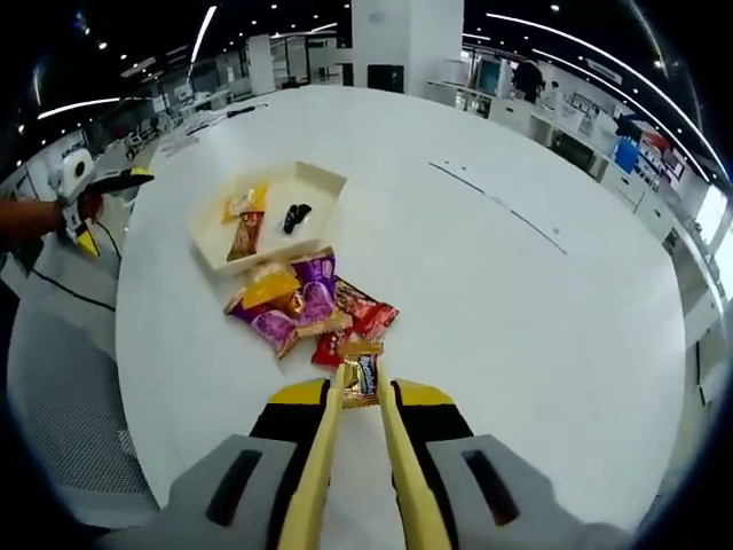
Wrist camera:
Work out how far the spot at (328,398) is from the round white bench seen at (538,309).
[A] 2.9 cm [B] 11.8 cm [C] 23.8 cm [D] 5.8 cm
C
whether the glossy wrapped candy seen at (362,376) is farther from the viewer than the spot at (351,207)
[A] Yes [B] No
B
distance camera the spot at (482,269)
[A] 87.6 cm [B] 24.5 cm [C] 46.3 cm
B
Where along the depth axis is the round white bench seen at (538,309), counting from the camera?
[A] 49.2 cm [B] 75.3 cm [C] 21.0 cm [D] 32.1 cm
C
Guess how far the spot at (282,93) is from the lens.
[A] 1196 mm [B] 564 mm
A
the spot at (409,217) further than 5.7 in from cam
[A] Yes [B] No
A
